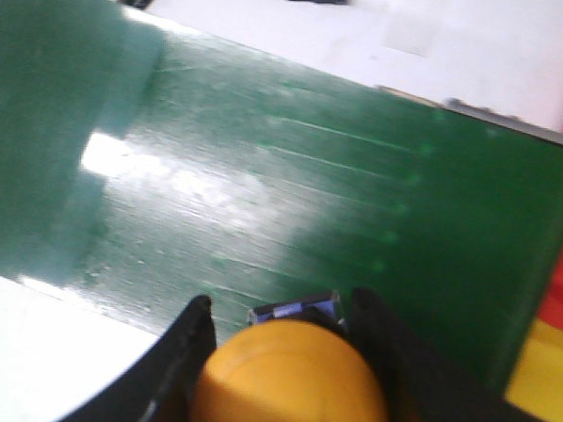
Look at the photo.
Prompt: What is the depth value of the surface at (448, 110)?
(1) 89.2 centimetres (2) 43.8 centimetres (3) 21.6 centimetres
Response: (3) 21.6 centimetres

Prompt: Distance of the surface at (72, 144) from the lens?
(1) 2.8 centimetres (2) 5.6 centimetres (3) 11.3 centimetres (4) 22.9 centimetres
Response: (4) 22.9 centimetres

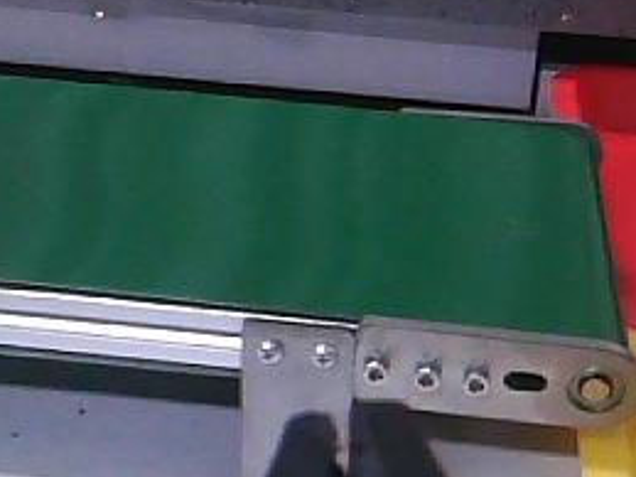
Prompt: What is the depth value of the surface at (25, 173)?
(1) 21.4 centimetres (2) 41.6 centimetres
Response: (2) 41.6 centimetres

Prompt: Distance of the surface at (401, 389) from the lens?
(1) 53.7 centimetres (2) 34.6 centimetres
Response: (2) 34.6 centimetres

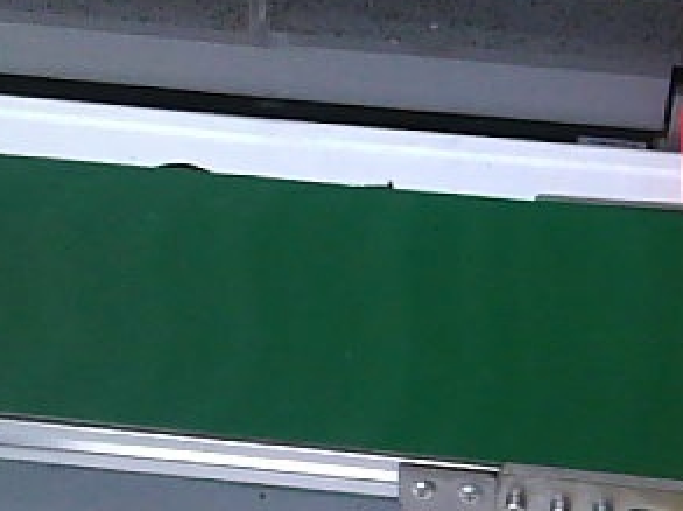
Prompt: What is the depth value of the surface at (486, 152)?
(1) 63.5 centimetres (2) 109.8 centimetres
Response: (1) 63.5 centimetres

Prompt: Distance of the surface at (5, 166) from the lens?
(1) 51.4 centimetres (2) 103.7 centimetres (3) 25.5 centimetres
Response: (1) 51.4 centimetres

